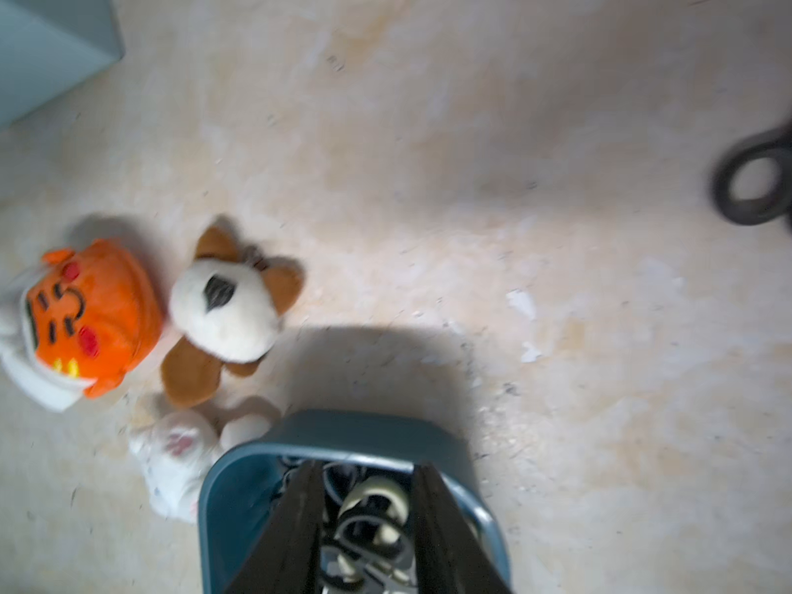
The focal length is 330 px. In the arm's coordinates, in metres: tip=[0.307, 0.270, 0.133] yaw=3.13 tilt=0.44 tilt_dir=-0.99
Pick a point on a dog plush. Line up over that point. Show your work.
Dog plush: pixel (229, 302)
Going straight down, the gripper lands at: (401, 358)
Error right in the image: about -0.096 m
Error up in the image: about 0.035 m
Image right, in the arm's axes = (cos(yaw), sin(yaw)) = (cos(3.13), sin(3.13)) = (-1.000, 0.012)
Image up, in the arm's axes = (-sin(yaw), cos(yaw)) = (-0.012, -1.000)
Move = error right * image right + error up * image up = -0.096 * (-1.000, 0.012) + 0.035 * (-0.012, -1.000) = (0.096, -0.036) m
Target = tip + move = (0.307, 0.270) + (0.096, -0.036) = (0.403, 0.234) m
Length of the move = sqrt(0.096^2 + (-0.036)^2) = 0.103 m
Lined up already (within 0.02 m)? 0.103 >= 0.02, so no
